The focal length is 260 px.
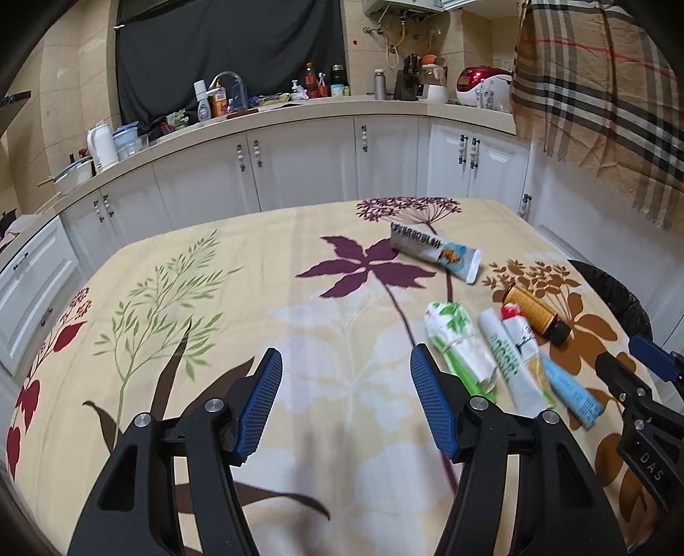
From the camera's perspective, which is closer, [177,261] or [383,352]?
[383,352]

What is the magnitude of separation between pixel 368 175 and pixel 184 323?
105.3 cm

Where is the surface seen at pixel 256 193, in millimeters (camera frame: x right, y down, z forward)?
(-378, -396, 1020)

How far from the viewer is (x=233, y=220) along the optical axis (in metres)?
0.400

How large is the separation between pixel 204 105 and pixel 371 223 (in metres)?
1.517

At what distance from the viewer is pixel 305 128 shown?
2.954ft

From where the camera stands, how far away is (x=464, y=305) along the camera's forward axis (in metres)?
0.218

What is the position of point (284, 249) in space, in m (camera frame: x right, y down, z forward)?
(-0.073, -0.045, 0.309)

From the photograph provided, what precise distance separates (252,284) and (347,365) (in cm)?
13.9

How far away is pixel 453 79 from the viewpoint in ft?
3.339

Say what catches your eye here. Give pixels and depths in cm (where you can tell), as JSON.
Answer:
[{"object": "black cap", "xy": [559, 333], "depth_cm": 16.3}, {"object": "flowered tablecloth", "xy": [265, 274], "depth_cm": 27.2}, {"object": "light blue tube", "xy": [573, 389]}]

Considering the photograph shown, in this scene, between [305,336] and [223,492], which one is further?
[305,336]

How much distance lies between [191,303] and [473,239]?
0.338m

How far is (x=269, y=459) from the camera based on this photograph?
12.8cm

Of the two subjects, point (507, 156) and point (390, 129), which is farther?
point (390, 129)

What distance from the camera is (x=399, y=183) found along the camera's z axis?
115.0 cm

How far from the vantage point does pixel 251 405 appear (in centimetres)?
7.7

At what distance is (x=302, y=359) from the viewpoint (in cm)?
18.7
